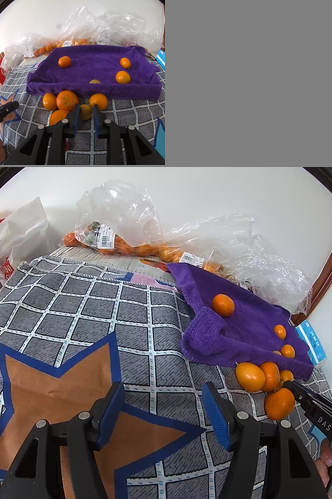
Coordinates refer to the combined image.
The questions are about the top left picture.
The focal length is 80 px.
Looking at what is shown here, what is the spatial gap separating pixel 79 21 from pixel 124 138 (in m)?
0.43

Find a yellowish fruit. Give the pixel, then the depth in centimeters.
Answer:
[85,112], 11.2 centimeters

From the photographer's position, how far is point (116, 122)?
0.11m

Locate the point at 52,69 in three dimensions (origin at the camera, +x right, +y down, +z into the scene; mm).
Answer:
(-94, -42, 230)

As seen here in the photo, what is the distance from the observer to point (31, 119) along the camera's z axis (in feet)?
0.42

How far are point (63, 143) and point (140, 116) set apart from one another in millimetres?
143

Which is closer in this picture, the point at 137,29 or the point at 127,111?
the point at 127,111

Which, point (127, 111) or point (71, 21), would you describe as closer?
point (127, 111)

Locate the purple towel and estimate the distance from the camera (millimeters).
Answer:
[92, 71], 210 millimeters

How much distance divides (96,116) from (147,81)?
176 millimetres

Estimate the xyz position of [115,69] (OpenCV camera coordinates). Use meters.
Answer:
(0.092, -0.038, 0.205)

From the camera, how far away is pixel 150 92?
11.8 centimetres

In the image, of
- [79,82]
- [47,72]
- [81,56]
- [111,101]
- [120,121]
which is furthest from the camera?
[81,56]

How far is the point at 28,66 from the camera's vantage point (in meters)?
0.30

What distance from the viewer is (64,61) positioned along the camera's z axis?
220 millimetres

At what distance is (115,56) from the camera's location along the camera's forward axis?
25.4 centimetres

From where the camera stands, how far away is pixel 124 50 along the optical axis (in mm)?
253

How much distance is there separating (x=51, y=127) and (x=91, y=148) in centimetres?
7.5

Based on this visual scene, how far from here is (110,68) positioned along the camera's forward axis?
0.21 m
